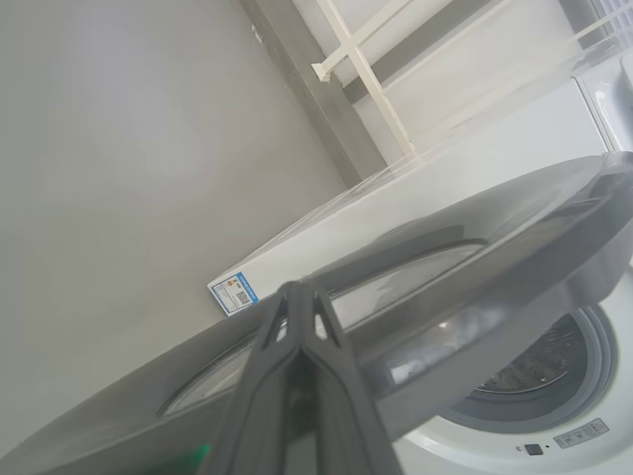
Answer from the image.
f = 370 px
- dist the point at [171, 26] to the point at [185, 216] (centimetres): 53.8
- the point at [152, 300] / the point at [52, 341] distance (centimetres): 16.2
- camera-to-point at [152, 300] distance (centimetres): 64.8
